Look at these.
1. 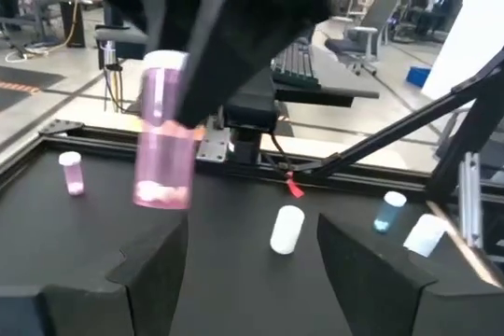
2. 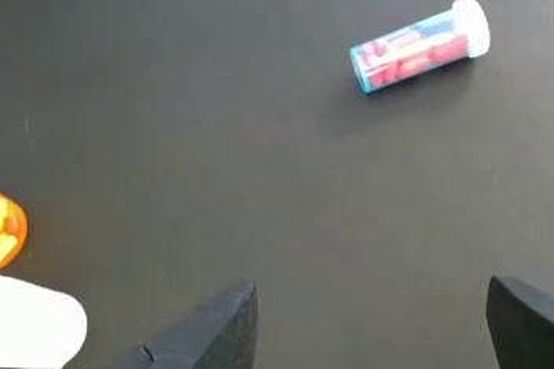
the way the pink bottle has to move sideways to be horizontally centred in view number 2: left.
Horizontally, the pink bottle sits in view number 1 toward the left.
